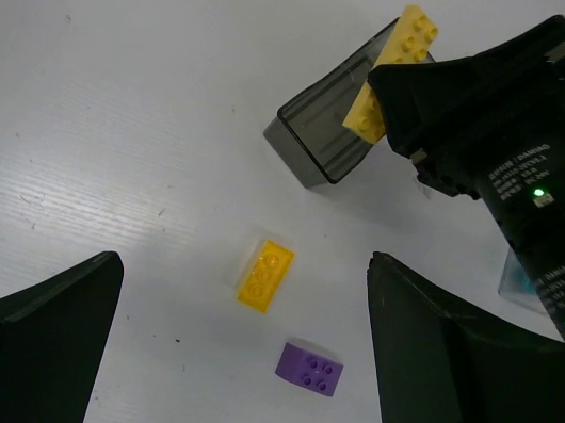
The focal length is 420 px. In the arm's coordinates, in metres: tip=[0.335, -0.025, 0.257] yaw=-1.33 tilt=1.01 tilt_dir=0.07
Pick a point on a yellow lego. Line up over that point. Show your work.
Yellow lego: pixel (271, 263)
Going straight down, the gripper lands at: (175, 262)
Offset right in the image ≈ 0.085 m
Offset up in the image ≈ -0.001 m
Image right, in the arm's axes = (cos(yaw), sin(yaw)) = (cos(-1.33), sin(-1.33)) = (0.238, -0.971)
Image up, in the arm's axes = (-sin(yaw), cos(yaw)) = (0.971, 0.238)
Move = offset right × image right + offset up × image up = 0.085 × (0.238, -0.971) + (-0.001) × (0.971, 0.238) = (0.019, -0.083) m
Target = tip + move = (0.335, -0.025) + (0.019, -0.083) = (0.354, -0.108) m
Distance to move = √(0.019² + (-0.083)²) = 0.085 m
Lined up before moving (within 0.02 m)? 0.085 ≥ 0.02, so no
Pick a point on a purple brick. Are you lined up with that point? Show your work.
Purple brick: pixel (304, 368)
Going straight down, the gripper lands at: (175, 262)
Offset right in the image ≈ 0.117 m
Offset up in the image ≈ -0.097 m
Image right, in the arm's axes = (cos(yaw), sin(yaw)) = (cos(-1.33), sin(-1.33)) = (0.238, -0.971)
Image up, in the arm's axes = (-sin(yaw), cos(yaw)) = (0.971, 0.238)
Move = offset right × image right + offset up × image up = 0.117 × (0.238, -0.971) + (-0.097) × (0.971, 0.238) = (-0.066, -0.137) m
Target = tip + move = (0.335, -0.025) + (-0.066, -0.137) = (0.269, -0.162) m
Distance to move = √((-0.066)² + (-0.137)²) = 0.152 m
Lined up (within 0.02 m)? 0.152 ≥ 0.02, so no
